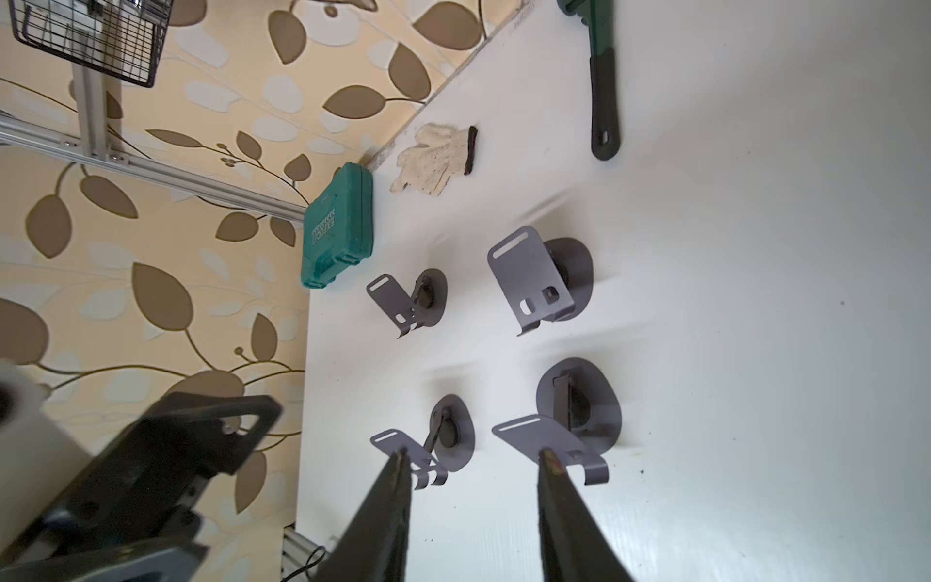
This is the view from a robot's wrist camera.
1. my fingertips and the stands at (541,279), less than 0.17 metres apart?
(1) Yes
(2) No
(2) No
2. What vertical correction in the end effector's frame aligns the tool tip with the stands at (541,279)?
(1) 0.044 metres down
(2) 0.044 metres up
(1) 0.044 metres down
